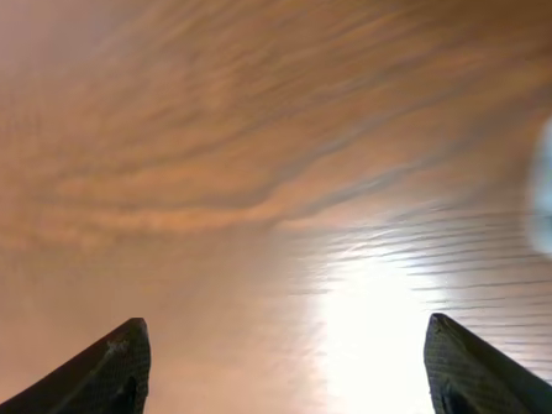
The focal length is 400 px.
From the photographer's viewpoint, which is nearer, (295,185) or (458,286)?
(458,286)

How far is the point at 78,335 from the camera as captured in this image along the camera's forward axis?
353 mm

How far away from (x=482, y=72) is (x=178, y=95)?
155 mm

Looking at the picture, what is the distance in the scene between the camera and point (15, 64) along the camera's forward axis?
0.976ft

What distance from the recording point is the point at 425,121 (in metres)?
0.164

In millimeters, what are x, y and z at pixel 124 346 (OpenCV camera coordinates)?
(-30, 28, 81)

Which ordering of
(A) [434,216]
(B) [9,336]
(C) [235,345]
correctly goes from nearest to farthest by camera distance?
(A) [434,216], (C) [235,345], (B) [9,336]

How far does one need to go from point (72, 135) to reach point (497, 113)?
0.874 ft

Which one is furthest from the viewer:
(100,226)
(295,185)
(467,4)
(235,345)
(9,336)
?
(9,336)

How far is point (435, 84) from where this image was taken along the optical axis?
0.521 ft

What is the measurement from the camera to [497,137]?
0.152 meters

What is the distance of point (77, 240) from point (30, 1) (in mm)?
172

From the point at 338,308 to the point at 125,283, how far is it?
0.170 metres

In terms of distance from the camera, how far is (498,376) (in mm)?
64

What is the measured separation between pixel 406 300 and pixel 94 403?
0.499 feet

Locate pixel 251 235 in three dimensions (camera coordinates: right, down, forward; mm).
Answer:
(-14, 16, 227)

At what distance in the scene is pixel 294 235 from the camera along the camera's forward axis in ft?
0.696

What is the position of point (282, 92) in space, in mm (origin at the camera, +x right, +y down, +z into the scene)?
(3, -56, 194)

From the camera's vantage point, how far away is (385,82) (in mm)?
168

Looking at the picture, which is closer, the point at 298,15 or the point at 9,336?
the point at 298,15

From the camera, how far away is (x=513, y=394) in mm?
60

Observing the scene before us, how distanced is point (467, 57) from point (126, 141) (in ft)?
0.663

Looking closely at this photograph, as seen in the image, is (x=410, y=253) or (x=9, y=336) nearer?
(x=410, y=253)
